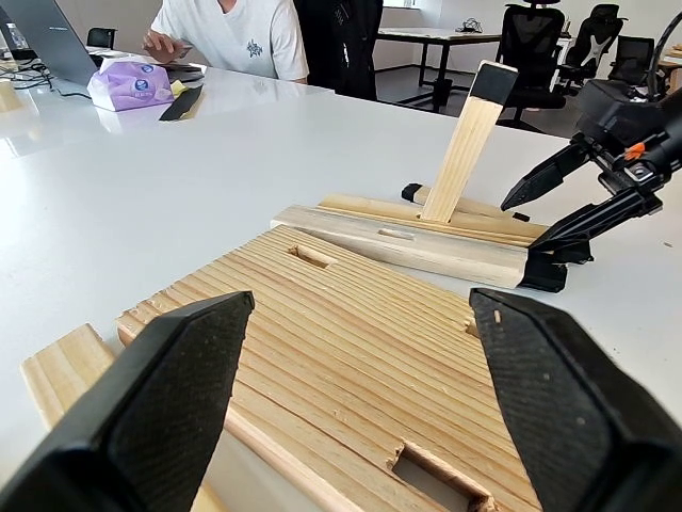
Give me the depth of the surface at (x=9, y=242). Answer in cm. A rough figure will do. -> 28 cm.
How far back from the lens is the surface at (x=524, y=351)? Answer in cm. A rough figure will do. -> 7 cm.
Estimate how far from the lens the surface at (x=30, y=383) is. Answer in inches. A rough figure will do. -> 6 in.
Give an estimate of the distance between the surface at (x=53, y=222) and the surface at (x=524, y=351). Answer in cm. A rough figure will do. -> 41 cm.
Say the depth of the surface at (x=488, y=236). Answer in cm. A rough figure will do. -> 30 cm.
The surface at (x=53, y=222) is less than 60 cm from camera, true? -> Yes.
